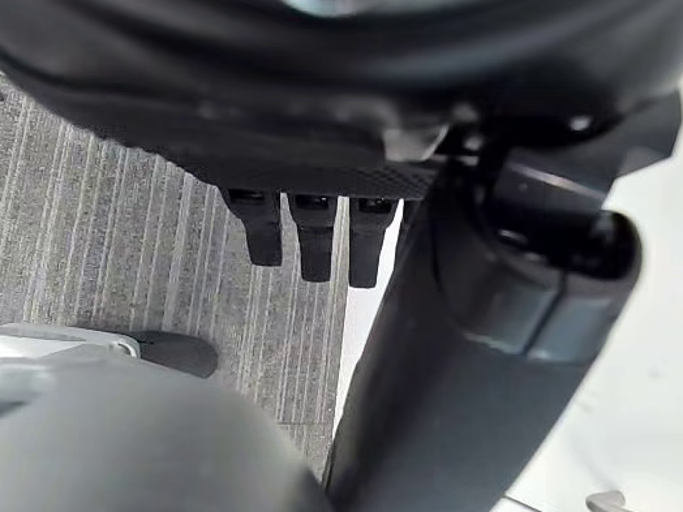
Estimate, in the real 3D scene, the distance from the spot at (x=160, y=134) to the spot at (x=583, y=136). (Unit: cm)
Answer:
approximately 6.2 centimeters
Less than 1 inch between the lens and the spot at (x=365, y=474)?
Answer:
no
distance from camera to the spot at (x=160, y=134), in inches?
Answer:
approximately 2.6 inches
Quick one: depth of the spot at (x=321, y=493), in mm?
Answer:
approximately 83 millimeters
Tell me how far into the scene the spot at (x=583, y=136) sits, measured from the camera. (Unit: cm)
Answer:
approximately 5.3 centimeters
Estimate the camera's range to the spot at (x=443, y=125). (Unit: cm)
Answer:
approximately 5.5 centimeters
